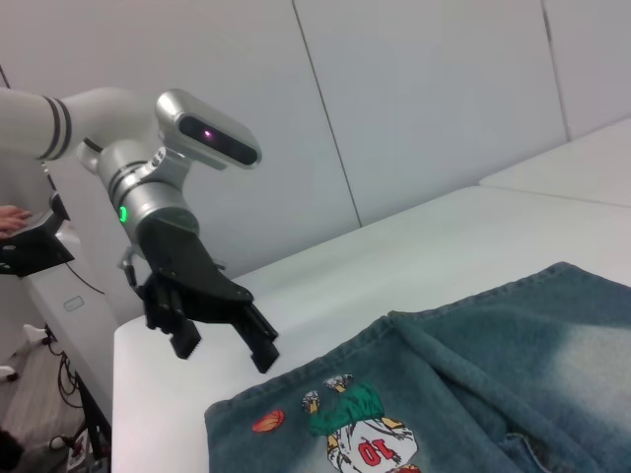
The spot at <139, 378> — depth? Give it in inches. ~25.8 inches
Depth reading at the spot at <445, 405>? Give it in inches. ~16.2 inches
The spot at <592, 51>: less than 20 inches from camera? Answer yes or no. no
